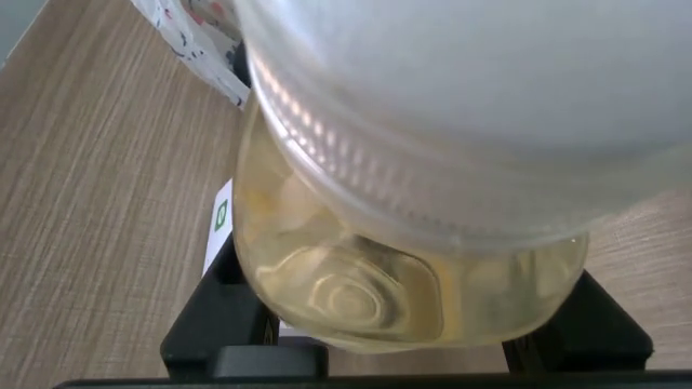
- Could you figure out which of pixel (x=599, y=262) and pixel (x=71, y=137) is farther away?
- pixel (x=599, y=262)
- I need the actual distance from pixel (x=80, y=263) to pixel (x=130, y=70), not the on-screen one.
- approx. 13.8 cm
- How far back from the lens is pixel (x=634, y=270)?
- approx. 31.7 cm
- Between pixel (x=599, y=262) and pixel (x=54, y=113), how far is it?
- approx. 45.4 cm
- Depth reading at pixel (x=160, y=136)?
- approx. 23.7 cm
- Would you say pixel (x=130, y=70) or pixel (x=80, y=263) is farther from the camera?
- pixel (x=130, y=70)
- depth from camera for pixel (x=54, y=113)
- approx. 20.7 cm
